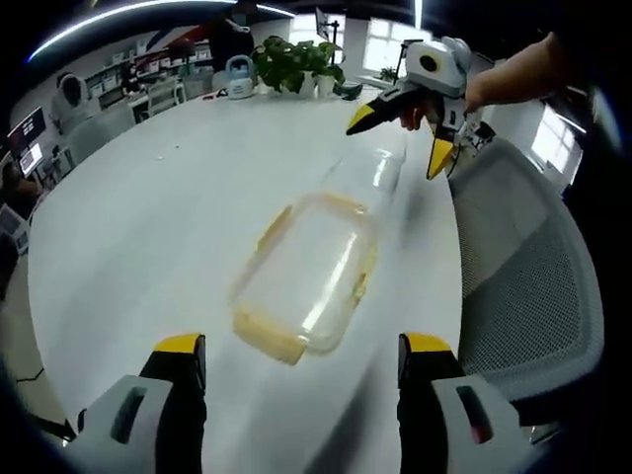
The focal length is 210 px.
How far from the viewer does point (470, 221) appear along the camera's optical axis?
0.296 metres

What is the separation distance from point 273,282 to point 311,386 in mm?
100

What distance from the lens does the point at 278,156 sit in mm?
353

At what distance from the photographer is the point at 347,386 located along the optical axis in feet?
0.436

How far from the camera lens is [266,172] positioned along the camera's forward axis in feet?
1.032

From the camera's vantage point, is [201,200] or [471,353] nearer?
[471,353]

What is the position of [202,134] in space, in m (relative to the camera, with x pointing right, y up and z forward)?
(-0.274, 0.264, 0.433)

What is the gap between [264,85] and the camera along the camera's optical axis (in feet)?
2.483

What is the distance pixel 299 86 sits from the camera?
66.8cm

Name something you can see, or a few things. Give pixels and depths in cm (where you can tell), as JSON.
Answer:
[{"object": "clear container", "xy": [308, 280]}, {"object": "white table", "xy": [138, 217], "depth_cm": 23.3}, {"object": "potted plant", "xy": [291, 64], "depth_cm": 56.8}, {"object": "grey mesh chair", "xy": [518, 285]}]

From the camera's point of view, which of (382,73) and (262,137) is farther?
(382,73)

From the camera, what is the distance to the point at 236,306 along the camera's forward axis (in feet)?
0.563

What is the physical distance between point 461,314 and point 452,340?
0.118ft

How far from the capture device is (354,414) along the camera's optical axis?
117mm

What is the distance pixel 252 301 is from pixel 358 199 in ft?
0.639

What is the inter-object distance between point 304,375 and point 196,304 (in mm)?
116

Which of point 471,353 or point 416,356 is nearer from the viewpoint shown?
point 416,356

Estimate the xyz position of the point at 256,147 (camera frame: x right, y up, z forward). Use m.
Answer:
(-0.108, 0.180, 0.376)
